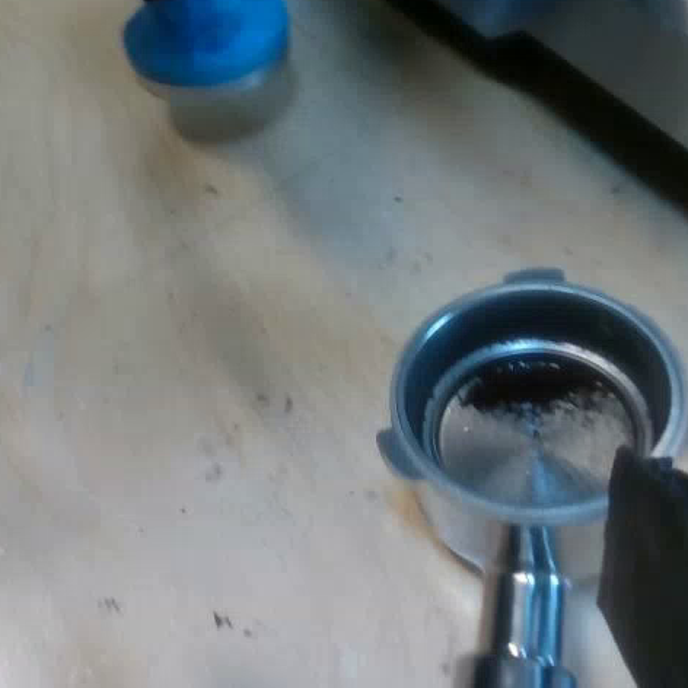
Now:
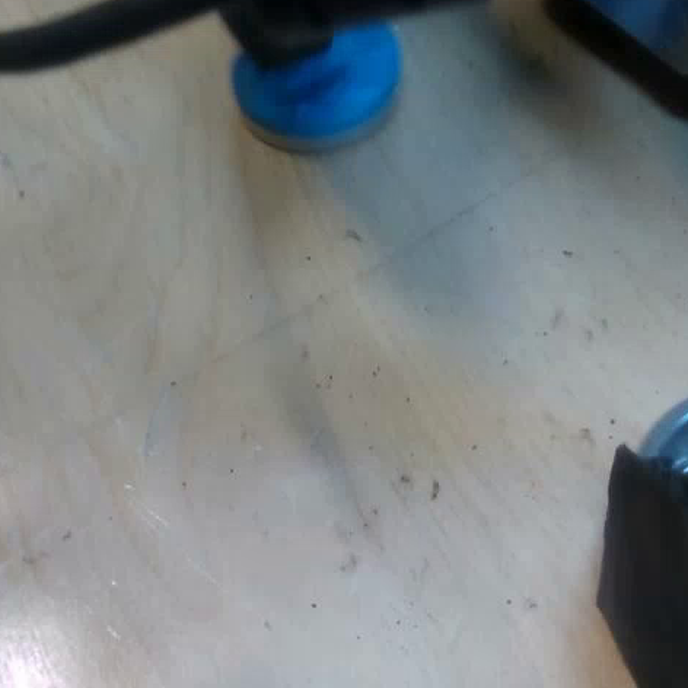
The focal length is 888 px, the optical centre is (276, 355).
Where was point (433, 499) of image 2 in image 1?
[286, 413]
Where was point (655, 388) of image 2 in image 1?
hidden
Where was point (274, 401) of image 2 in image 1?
[143, 338]
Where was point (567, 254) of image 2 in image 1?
[398, 199]
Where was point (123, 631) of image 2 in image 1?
[8, 546]
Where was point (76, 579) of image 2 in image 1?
out of view
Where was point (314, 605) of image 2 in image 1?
[183, 511]
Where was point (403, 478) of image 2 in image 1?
[260, 398]
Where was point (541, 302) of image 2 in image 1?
[377, 242]
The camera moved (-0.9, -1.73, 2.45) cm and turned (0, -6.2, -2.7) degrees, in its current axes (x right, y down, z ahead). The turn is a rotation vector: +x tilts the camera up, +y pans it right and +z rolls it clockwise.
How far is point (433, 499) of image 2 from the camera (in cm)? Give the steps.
Same point in image 1: (286, 413)
Lens distortion: small
Without the rotation = (286, 413) rotated by (0, 6.2, 2.7) degrees = (380, 416)
Shift in y = 416 - 499 = -83 px
Pixels from centre = 416 - 355 = 61 px
Depth = (focal length * move down - pixels from centre * move ahead) / shift = (888 * (-1.73) - 61 * 2.45) / (-83) = (-1536.24 - 149.45) / (-83) = -1685.69 / (-83) = 20.3 cm
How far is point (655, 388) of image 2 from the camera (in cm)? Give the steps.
Same point in image 1: hidden, so can't triangulate
Estimated depth ~ 21.0 cm
